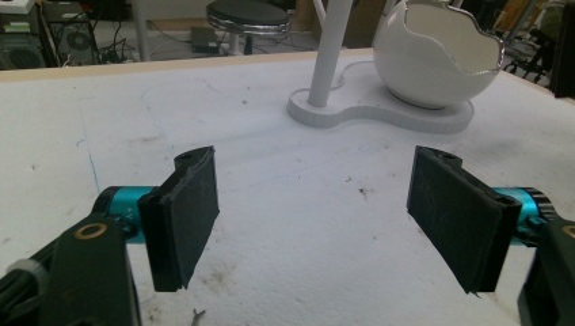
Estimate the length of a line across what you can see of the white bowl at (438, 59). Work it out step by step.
Actual span ≈ 12.4 cm
Opposite edges: (387, 18), (479, 93)
Span in the image = √((479 - 387)² + (93 - 18)²) = 119 px
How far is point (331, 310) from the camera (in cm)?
15.5
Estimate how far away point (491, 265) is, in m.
0.072
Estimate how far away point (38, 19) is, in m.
1.150
